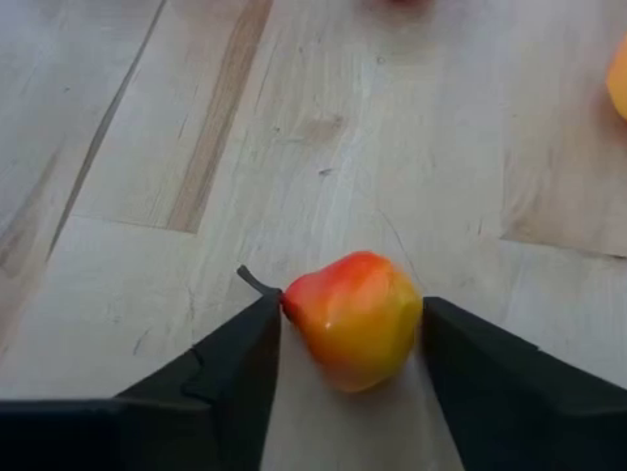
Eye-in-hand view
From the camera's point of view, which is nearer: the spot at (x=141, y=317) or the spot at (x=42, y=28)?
The spot at (x=141, y=317)
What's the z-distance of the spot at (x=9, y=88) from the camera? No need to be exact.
About 6 inches
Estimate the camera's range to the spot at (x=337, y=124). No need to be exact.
About 5 inches
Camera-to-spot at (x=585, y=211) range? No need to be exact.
About 5 inches
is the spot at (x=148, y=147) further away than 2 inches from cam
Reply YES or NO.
YES
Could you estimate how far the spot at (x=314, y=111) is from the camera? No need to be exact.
About 6 inches
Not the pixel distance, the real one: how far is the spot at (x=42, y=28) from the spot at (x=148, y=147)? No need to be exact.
About 3 inches
